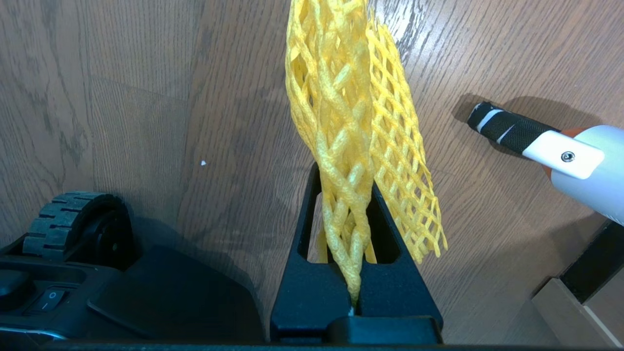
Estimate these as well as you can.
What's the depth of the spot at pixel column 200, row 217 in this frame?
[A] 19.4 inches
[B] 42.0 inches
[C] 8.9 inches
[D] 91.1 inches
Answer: [A]
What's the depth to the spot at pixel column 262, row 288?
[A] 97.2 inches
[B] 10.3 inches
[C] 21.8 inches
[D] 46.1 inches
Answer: [C]
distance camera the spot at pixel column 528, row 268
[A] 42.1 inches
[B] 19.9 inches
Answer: [B]
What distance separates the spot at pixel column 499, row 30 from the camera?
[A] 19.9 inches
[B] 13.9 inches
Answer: [B]
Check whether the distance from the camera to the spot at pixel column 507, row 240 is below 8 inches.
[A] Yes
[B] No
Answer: [B]
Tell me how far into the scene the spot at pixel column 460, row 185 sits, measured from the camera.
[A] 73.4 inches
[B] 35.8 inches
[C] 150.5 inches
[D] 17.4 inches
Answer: [D]
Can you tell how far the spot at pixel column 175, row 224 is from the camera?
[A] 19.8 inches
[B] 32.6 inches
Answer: [A]
